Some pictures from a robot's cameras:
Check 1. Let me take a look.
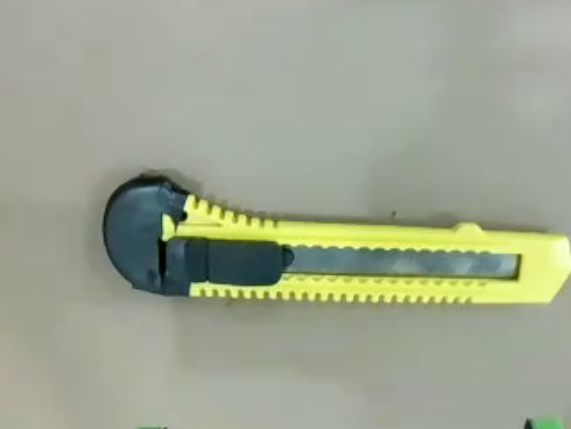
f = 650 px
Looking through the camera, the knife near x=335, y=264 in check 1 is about 19.7 cm away.
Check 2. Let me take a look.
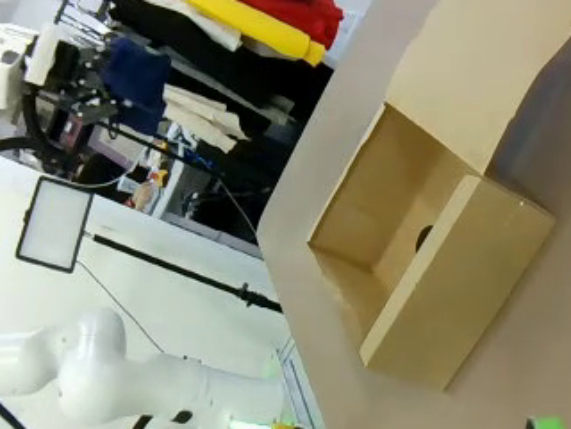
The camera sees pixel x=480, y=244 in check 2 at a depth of 47.8 cm.
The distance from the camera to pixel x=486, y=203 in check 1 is 19.5 cm.
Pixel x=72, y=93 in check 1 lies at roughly 19.3 cm from the camera.
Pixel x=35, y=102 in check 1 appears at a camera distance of 19.4 cm.
